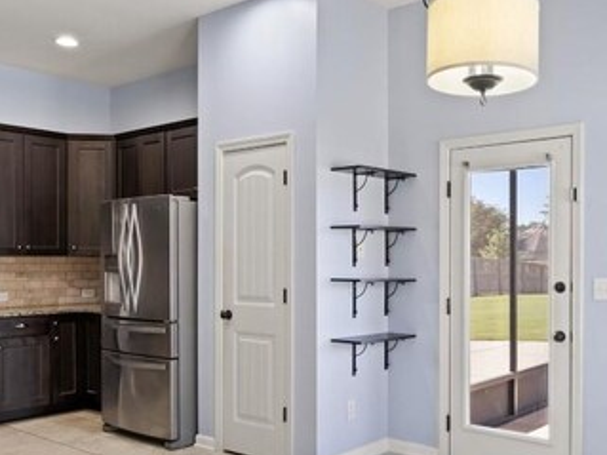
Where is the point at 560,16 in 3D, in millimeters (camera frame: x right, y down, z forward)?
(1494, -1219, 3954)

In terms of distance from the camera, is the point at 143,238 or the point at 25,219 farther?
the point at 25,219

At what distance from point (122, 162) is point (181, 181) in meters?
0.92

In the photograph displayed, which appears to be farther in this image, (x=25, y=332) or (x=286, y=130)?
(x=25, y=332)

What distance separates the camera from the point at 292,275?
4.33 metres

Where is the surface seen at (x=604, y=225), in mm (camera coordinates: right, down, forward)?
(1673, -11, 3680)

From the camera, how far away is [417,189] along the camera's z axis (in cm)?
454

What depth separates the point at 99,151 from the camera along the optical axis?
6443 mm

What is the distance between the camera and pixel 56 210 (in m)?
6.28

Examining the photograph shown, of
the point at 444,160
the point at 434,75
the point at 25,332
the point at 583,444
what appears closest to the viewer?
the point at 434,75

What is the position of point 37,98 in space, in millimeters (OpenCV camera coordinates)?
(-2357, -1136, 6463)

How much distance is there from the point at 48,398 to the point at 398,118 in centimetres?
375

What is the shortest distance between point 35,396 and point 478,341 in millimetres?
3760

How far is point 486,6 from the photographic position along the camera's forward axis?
2039mm

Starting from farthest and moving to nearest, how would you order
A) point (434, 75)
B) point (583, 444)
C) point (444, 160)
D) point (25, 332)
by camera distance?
point (25, 332) → point (444, 160) → point (583, 444) → point (434, 75)

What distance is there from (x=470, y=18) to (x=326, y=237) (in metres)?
2.35

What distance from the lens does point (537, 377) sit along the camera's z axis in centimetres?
393

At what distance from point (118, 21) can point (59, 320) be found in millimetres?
2519

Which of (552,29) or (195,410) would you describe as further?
(195,410)

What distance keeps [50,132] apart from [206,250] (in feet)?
7.67

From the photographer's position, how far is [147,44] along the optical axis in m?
5.67

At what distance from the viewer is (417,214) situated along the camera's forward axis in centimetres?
453

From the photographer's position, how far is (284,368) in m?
4.35
